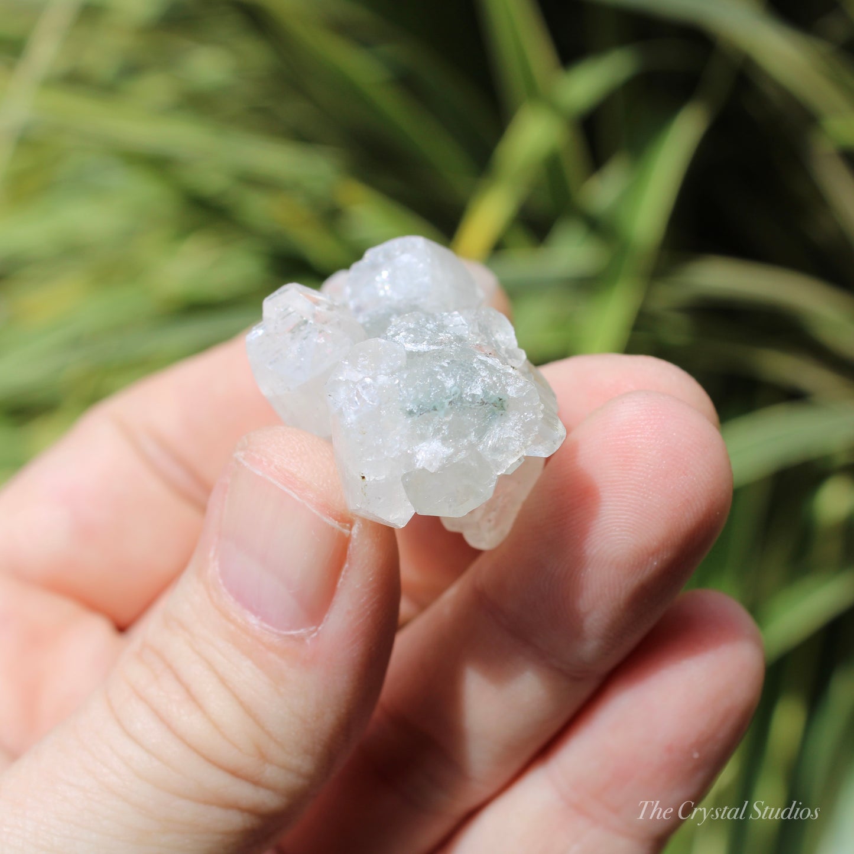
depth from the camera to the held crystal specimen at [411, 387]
around 4.7 in
